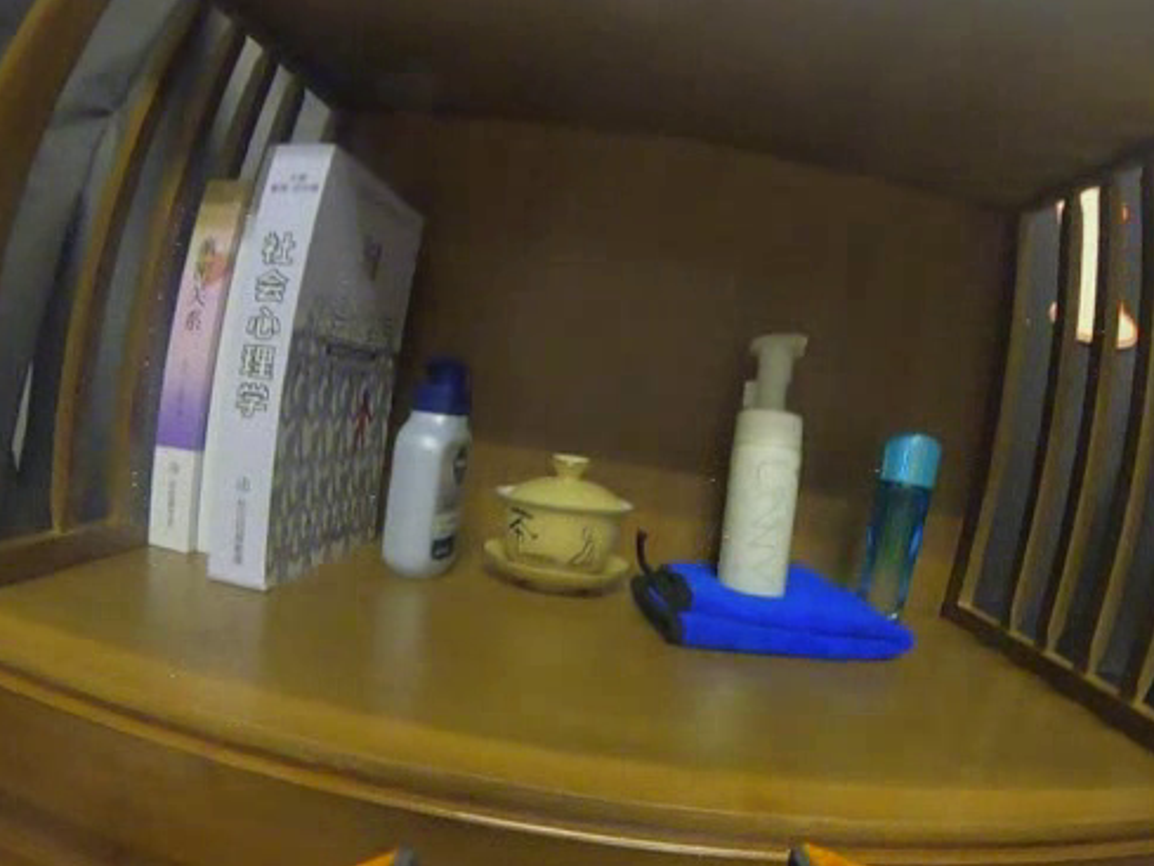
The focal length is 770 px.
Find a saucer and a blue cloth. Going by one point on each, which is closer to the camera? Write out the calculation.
Saucer: pixel (555, 581), depth ≈ 45.0 cm
Blue cloth: pixel (808, 621), depth ≈ 40.1 cm
Compare the depths: 40.1 < 45.0
Answer: blue cloth
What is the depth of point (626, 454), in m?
0.55
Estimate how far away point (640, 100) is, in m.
0.44
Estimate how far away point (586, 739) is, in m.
0.27
